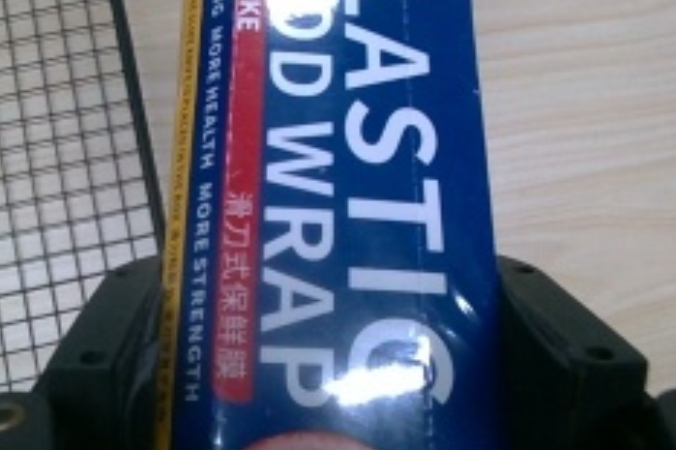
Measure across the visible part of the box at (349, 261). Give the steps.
Actual size ≈ 4.5 cm
Edge pixels: (166, 261), (494, 261)
Apparent size = 494 − 166 = 328 px
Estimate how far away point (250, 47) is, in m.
0.092
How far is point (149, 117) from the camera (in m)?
0.295
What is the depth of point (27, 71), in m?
0.296
